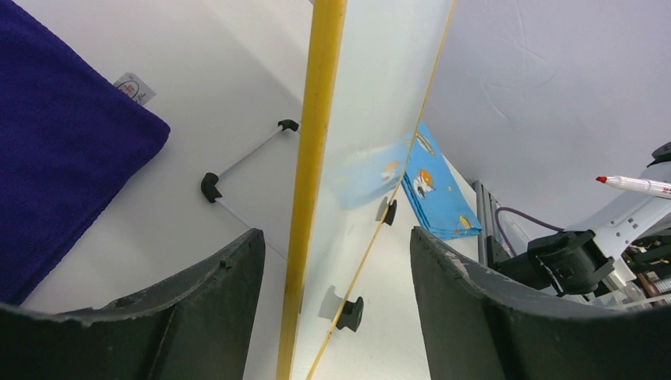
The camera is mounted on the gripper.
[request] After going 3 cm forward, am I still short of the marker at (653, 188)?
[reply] Yes
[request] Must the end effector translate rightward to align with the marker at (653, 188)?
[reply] Yes
